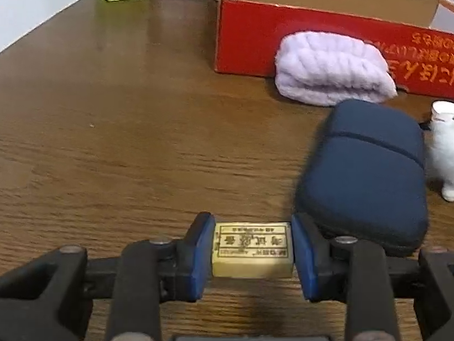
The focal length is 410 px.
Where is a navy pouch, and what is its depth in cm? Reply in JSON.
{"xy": [361, 182], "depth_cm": 20.9}
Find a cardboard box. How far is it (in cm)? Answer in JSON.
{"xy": [438, 50], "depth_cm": 37.1}
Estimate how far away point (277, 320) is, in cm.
16.2
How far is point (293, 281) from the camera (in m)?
0.18
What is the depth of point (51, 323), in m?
0.06
